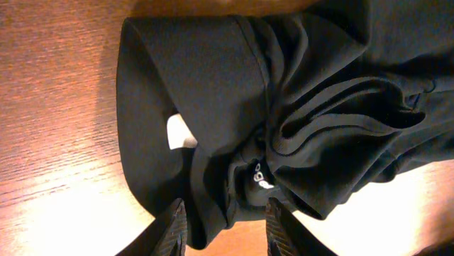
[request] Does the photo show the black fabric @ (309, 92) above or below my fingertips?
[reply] Above.
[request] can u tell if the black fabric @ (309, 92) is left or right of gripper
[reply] Right.
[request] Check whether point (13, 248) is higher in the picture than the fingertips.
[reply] No.
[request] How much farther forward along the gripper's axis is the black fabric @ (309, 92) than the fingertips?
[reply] 3.2 in.
